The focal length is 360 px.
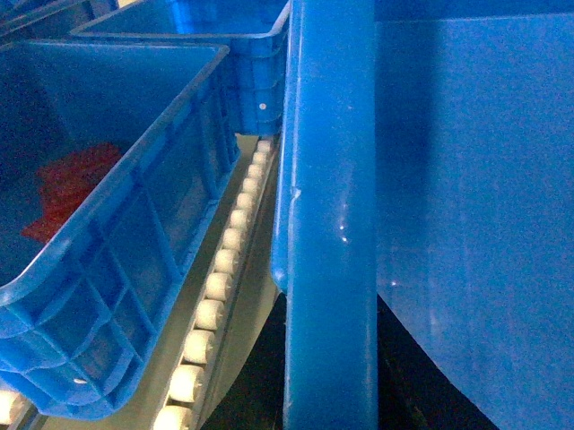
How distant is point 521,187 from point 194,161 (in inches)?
12.68

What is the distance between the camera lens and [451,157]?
9.17 inches

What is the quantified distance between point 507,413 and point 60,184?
54.5 cm

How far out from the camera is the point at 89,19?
0.769 meters

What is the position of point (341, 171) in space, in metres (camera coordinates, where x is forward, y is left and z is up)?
(0.069, -0.009, 0.010)

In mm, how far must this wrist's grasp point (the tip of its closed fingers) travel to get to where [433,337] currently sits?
138

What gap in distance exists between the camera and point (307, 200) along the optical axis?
67 mm

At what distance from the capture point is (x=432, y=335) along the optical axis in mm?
209

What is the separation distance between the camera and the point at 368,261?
0.065 m

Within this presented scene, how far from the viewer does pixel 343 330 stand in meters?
0.063

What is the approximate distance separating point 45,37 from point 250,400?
2.756 ft

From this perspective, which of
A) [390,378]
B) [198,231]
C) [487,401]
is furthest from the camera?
[198,231]

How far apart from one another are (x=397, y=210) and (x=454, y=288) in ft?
0.197

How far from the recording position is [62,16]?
706 mm

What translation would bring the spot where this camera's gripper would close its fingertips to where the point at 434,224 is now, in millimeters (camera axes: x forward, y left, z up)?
(125, -79, 21)

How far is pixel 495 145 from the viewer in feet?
0.761

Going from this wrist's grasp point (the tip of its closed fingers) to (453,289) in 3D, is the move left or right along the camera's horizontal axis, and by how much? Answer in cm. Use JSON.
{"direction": "right", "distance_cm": 8.6}

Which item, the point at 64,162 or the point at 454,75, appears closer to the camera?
the point at 454,75

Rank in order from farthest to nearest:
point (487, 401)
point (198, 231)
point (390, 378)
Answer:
point (198, 231)
point (487, 401)
point (390, 378)

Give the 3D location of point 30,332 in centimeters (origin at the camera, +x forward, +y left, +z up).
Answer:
(21.0, 15.4, -6.6)

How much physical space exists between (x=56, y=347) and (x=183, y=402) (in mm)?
130

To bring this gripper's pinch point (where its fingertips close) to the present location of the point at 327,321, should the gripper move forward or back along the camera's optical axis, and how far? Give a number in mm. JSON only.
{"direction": "back", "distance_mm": 37}

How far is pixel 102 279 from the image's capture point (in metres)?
0.258

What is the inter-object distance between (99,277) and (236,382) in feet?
0.742

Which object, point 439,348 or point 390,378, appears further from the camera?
point 439,348

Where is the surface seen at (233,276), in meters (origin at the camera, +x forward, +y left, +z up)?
(0.415, 0.070, -0.063)

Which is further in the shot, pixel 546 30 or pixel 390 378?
pixel 546 30
